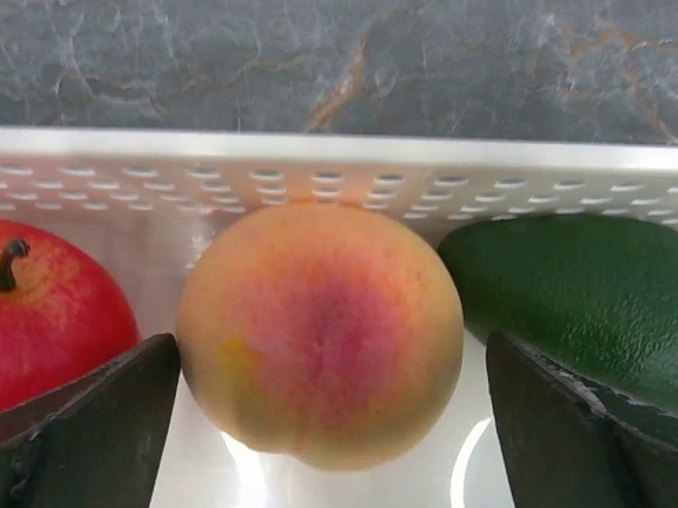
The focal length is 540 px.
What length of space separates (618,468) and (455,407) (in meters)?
0.117

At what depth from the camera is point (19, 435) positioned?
0.258ft

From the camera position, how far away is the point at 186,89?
7.85 inches

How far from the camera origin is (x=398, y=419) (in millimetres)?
132

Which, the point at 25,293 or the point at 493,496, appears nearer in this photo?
the point at 25,293

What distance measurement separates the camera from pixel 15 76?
197 millimetres

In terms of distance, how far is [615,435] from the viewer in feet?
0.261

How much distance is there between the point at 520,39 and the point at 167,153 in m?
0.151

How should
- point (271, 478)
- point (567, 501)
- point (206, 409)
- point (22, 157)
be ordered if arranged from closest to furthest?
point (567, 501), point (22, 157), point (206, 409), point (271, 478)

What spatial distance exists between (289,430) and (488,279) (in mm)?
73

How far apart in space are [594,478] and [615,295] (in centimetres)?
7.6

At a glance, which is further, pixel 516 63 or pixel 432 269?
pixel 516 63

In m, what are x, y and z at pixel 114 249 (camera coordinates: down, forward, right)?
(-0.002, 0.191, -0.080)

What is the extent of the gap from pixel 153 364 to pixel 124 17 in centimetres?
14.0

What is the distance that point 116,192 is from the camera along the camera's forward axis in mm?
154

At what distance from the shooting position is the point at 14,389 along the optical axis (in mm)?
122

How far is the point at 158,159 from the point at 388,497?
142mm

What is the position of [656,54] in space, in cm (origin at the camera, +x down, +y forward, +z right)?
(-7.7, 20.7, 12.2)

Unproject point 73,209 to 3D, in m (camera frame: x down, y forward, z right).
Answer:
(-0.015, 0.176, -0.087)

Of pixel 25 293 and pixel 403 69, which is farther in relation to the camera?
pixel 403 69

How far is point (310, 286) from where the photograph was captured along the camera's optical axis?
0.131 meters

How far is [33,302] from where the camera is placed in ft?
0.442

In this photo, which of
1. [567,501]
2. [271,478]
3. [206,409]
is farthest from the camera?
[271,478]
